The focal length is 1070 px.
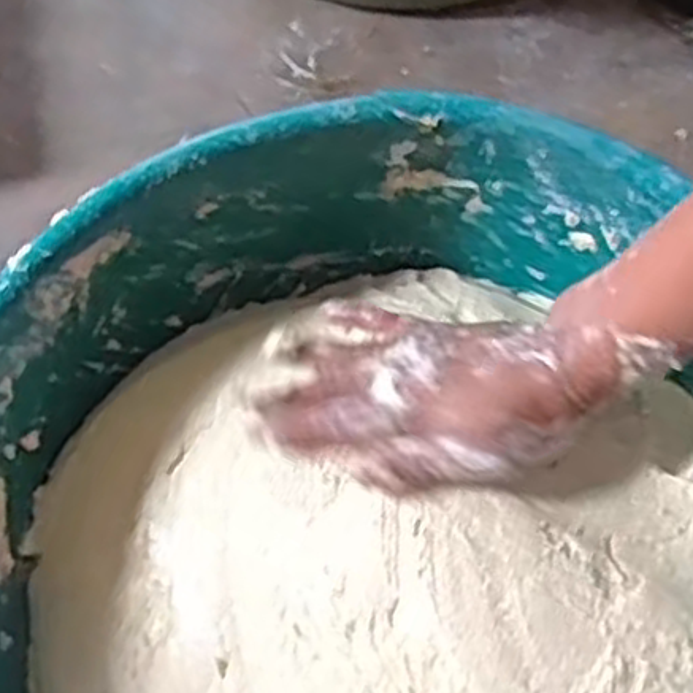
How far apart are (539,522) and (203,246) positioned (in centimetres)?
23.3

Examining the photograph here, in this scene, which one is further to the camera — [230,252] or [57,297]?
[230,252]

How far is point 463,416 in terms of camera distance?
1.690ft

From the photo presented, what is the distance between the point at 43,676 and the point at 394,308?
256 mm

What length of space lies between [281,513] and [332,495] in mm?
26

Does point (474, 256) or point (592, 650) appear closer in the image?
point (592, 650)

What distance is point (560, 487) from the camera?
0.538 m

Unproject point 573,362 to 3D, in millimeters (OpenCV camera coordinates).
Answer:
(107, 6, 509)

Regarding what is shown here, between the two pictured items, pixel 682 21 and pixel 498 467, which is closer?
pixel 498 467

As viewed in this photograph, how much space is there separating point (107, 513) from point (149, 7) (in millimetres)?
479

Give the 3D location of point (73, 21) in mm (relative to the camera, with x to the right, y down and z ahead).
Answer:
(-225, -267, 856)

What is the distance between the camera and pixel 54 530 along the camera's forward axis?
570 mm

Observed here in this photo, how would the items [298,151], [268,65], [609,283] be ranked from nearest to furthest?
[609,283] < [298,151] < [268,65]

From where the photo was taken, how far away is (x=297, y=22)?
33.03 inches

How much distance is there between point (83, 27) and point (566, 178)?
0.471 m

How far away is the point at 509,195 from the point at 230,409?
0.636 feet

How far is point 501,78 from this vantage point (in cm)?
81.5

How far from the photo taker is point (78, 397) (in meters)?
0.596

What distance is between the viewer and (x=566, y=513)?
53.4cm

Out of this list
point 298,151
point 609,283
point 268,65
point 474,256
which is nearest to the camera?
point 609,283

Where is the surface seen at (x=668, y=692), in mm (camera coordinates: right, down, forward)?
(143, 151, 501)

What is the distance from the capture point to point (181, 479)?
557 millimetres

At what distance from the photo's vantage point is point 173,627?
522 mm
